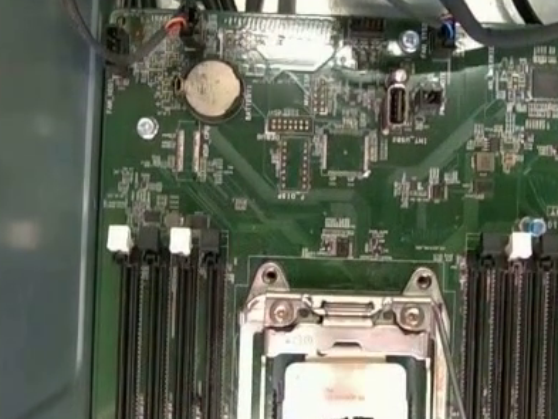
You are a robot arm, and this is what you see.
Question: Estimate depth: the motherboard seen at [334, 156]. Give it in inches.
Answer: About 8.1in from the camera.

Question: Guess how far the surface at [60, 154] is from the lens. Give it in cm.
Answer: It's 18.3cm away.

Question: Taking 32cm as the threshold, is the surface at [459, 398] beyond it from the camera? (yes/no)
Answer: No.

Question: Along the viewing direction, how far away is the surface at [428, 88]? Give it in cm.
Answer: I'd estimate 20.4cm.

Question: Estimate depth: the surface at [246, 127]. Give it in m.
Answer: It's roughly 0.207m from the lens.

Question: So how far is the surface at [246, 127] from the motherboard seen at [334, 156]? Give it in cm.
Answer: Best guess: 3.4cm.

